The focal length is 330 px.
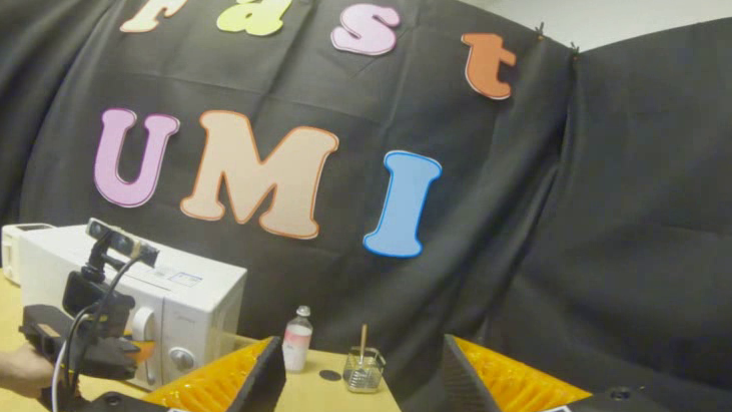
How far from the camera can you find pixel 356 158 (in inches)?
31.26

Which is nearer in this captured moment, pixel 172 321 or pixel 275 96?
pixel 172 321

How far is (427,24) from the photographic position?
2.686 ft

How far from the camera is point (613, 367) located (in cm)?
43.9

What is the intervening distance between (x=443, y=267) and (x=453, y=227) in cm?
12.5

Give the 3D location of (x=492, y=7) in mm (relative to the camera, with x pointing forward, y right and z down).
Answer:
(1763, 908, -1629)

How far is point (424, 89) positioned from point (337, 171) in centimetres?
34.8

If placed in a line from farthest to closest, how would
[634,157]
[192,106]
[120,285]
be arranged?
[192,106] > [634,157] > [120,285]

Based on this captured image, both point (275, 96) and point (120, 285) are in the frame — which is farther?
point (275, 96)

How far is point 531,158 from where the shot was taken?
2.715 ft

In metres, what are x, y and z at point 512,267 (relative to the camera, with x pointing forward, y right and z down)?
(0.853, 0.427, 0.202)

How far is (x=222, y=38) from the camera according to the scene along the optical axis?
0.725 meters

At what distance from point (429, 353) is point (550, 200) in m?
0.627

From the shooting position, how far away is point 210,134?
729 millimetres

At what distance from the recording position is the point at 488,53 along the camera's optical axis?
0.831m

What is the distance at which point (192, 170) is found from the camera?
2.382 feet

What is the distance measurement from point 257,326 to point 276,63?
2.592ft

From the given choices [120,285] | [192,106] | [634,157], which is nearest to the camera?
[120,285]

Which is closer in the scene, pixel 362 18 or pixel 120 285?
pixel 120 285

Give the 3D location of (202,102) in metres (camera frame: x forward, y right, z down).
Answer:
(0.725, -0.430, -0.308)

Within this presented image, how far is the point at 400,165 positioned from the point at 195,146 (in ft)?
1.742

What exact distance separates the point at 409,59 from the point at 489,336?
94.4cm

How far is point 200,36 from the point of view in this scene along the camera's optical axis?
70.9cm
